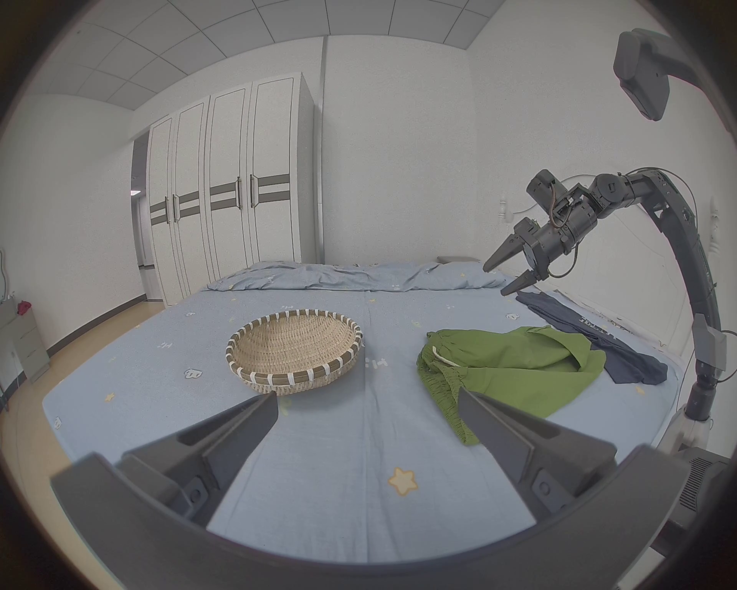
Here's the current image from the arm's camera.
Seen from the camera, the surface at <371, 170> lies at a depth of 1667 millimeters.
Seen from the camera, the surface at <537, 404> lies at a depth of 242 millimeters.
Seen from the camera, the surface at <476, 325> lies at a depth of 579 millimeters.
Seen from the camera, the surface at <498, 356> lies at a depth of 365 millimeters.
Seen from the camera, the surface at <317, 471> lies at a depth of 197 millimeters.
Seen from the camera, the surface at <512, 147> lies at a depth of 1062 millimeters.
